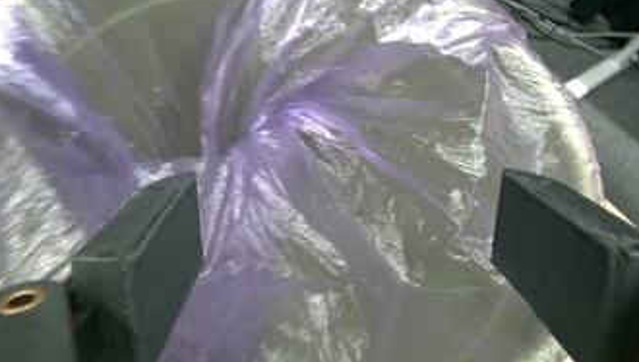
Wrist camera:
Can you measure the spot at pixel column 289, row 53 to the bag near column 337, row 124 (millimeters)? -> Looks like 42 millimeters.
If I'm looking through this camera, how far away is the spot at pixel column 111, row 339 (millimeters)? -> Somewhere near 65 millimeters.
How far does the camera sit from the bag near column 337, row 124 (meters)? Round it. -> Estimated at 0.19 meters.
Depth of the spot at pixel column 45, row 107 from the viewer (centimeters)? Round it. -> Somewhere near 13 centimeters.
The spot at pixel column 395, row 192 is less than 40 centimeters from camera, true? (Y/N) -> Y.
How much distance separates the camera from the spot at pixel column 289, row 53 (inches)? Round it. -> 8 inches or so.
